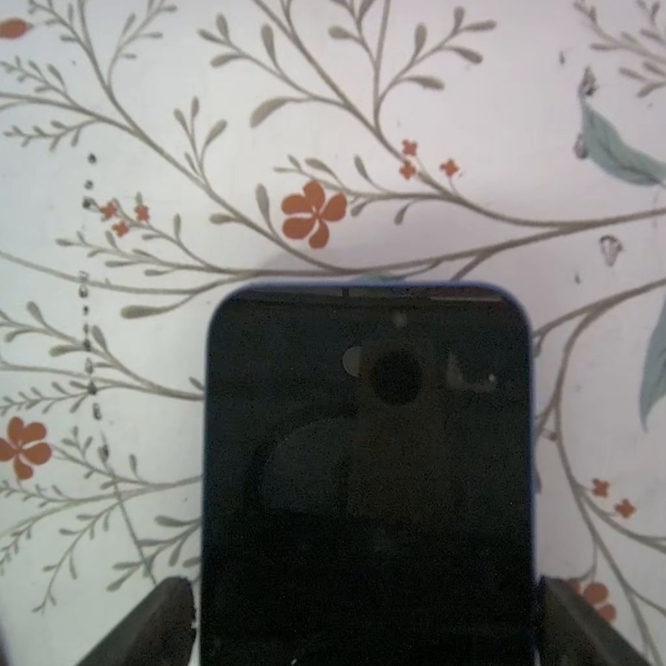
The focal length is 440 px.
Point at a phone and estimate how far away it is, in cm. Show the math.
Pixel: (366, 571)
Edge pixels: (204, 520), (532, 520)
Apparent size = 532 - 204 = 328 px
Real size ≈ 6.9 cm
Distance from the camera = focal length × real size / apparent size = 440 × 6.9 / 328 = 9.3 cm
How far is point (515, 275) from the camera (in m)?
0.103
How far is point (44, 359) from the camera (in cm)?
10.9
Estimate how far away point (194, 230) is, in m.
0.109
